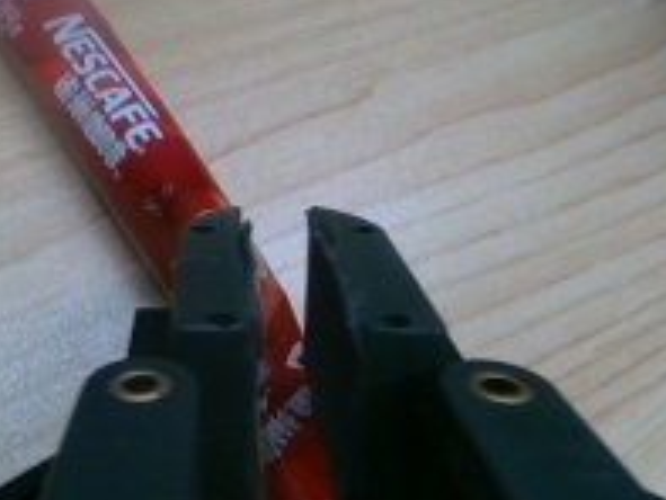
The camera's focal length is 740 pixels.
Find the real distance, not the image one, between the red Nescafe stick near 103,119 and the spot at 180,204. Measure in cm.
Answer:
I get 2 cm.
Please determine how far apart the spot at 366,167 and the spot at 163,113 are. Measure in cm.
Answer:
About 5 cm, straight-line.
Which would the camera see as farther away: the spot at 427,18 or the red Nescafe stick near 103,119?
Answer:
Looks like the spot at 427,18.
